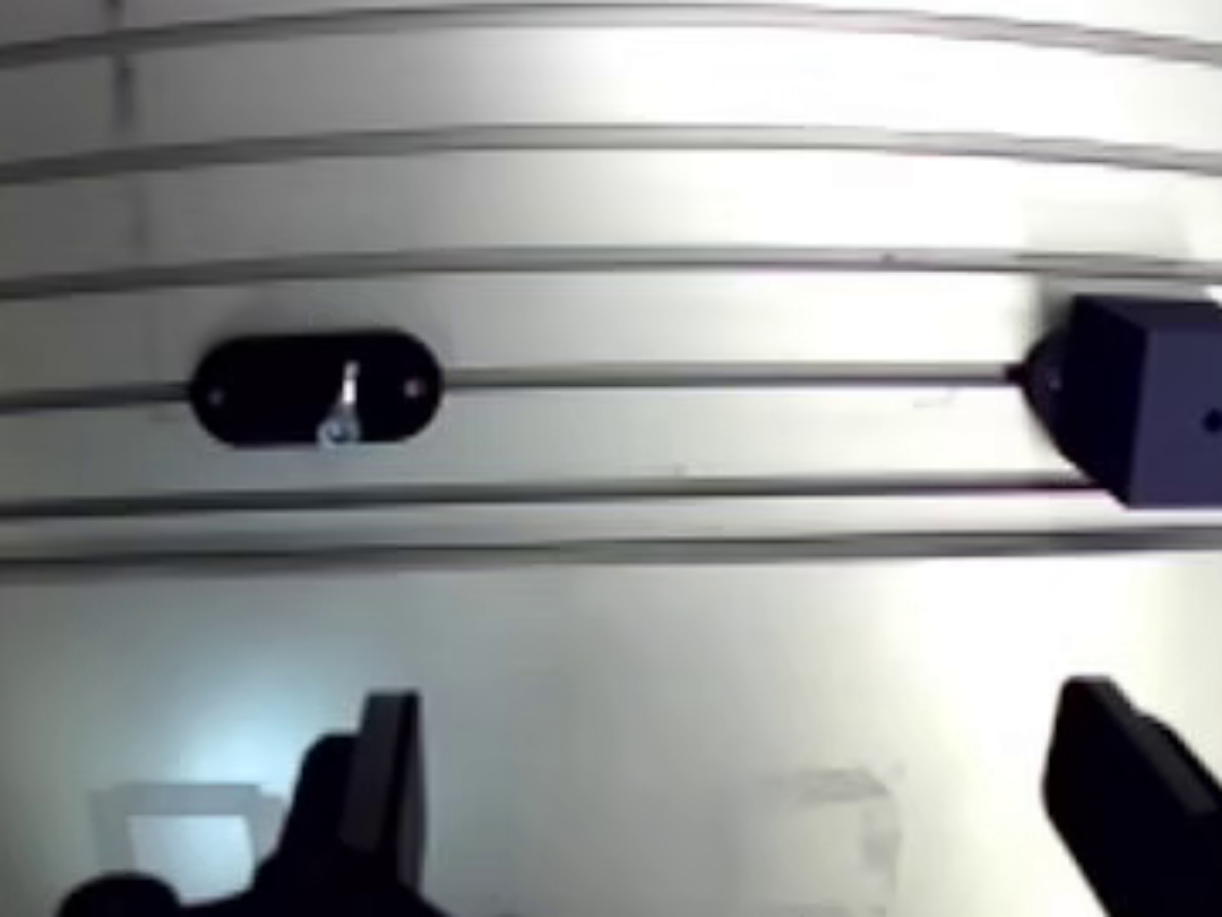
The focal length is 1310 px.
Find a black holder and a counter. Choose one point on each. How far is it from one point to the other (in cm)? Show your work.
Black holder: at (256, 392), depth ≈ 52.2 cm
Counter: at (609, 646), depth ≈ 57.4 cm
Gap across the image ≈ 18.1 cm
Depth gap = 57.4 - 52.2 = 5.2 cm
Total distance = √(gap across the image² + depth gap²) = √(18.1² + 5.2²) = 18.8 cm
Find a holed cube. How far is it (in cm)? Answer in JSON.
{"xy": [1165, 402], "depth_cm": 46.9}
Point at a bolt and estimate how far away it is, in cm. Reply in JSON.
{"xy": [341, 409], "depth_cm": 49.6}
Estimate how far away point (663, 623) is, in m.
0.570
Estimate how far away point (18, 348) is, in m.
0.529
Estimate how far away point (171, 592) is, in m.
0.559
